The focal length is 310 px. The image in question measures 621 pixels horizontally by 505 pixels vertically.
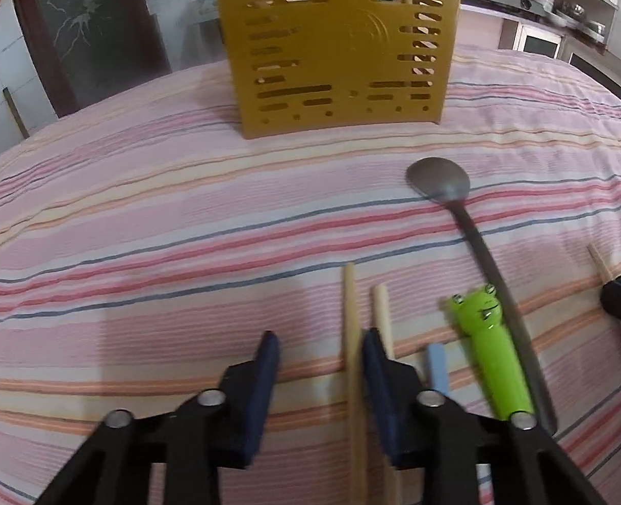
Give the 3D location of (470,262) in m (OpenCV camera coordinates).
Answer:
(0.076, 0.005, 0.136)

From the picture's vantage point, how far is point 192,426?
65mm

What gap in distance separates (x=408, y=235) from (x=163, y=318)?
0.399 ft

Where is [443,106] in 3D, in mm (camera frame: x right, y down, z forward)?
(101, -113, 208)

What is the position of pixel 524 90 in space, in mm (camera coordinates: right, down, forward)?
(229, -179, 248)

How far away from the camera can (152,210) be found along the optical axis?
0.17 m

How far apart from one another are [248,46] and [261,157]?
7.3 centimetres

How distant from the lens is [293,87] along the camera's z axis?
0.608 feet

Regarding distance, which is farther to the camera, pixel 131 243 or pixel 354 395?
pixel 131 243

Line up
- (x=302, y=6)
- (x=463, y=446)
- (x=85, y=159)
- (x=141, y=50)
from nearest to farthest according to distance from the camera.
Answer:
(x=463, y=446) → (x=302, y=6) → (x=85, y=159) → (x=141, y=50)

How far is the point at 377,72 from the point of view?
18.2 cm

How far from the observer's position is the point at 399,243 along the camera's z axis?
0.15m

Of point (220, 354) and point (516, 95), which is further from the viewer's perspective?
point (516, 95)

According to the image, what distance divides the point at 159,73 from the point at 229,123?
1.38 metres

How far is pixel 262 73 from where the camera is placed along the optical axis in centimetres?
17.4

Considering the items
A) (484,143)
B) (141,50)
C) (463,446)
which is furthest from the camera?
(141,50)

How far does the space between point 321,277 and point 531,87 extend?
1.100 feet

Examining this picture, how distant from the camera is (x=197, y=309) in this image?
13.2 cm

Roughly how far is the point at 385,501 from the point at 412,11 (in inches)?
9.77

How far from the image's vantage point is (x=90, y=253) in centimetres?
15.4

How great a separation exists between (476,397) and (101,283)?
0.19m

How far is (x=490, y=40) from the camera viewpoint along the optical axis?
2.897 feet

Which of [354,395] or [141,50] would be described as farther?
[141,50]
